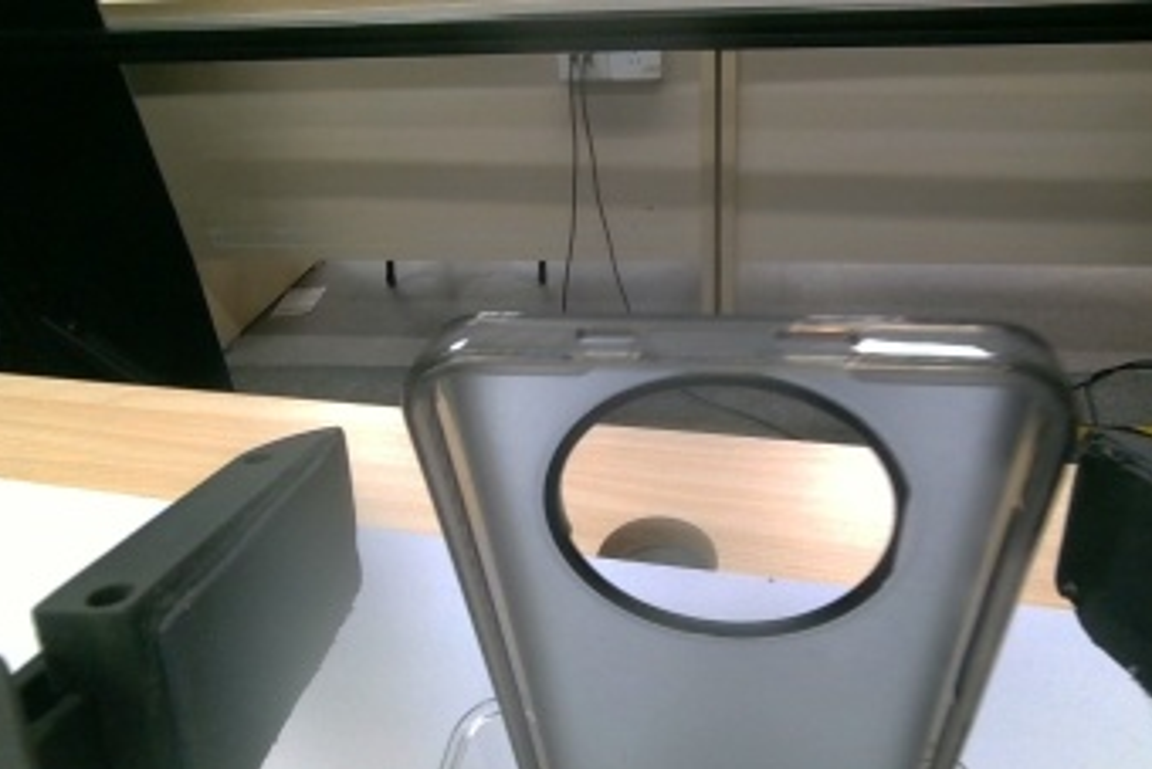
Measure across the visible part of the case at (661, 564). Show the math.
Real size ≈ 8.0 cm
Edges: (454, 563), (1023, 568)
Size in the image = √((1023 - 454)² + (568 - 563)²) = 569 px
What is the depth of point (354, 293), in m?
1.96
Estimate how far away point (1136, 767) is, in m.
0.20
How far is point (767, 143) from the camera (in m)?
1.27
